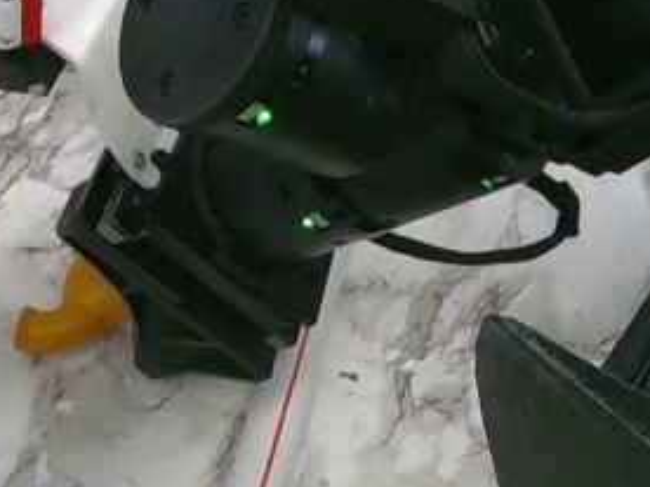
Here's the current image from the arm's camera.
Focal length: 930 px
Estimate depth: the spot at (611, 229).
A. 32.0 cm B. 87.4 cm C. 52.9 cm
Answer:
C
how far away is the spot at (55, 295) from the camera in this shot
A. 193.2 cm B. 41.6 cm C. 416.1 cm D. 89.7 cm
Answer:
B
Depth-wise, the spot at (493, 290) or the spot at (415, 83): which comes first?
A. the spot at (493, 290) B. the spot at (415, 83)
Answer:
B
